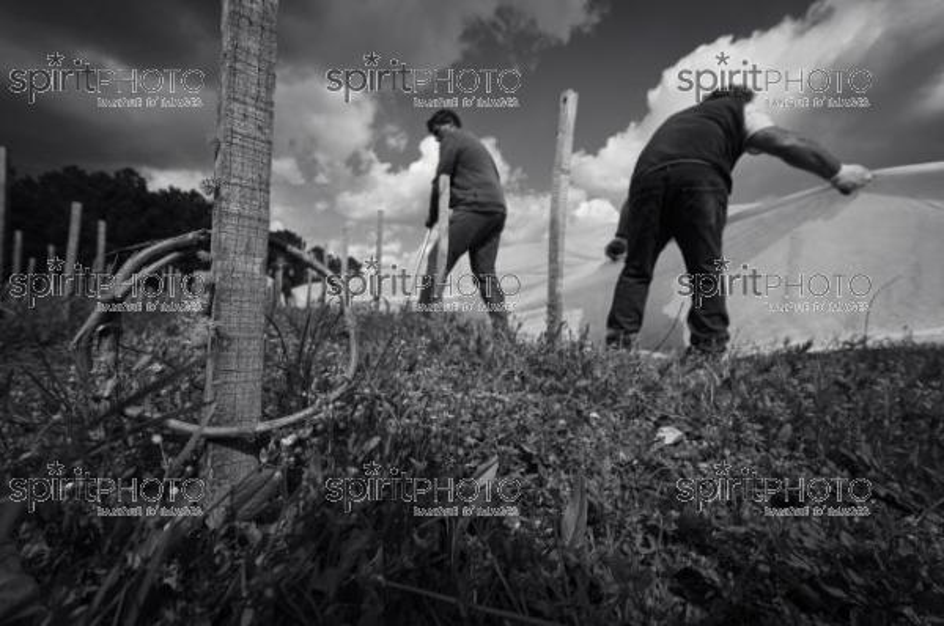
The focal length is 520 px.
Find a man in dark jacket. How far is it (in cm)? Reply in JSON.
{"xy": [700, 203], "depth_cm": 251.7}
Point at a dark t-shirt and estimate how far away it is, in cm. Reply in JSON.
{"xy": [699, 137], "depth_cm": 260.4}
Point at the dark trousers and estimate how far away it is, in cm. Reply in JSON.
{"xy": [696, 238], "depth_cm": 256.1}
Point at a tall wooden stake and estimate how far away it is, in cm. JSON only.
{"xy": [560, 209], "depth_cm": 340.8}
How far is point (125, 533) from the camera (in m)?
1.045
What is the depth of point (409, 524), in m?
1.174
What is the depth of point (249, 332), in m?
1.163
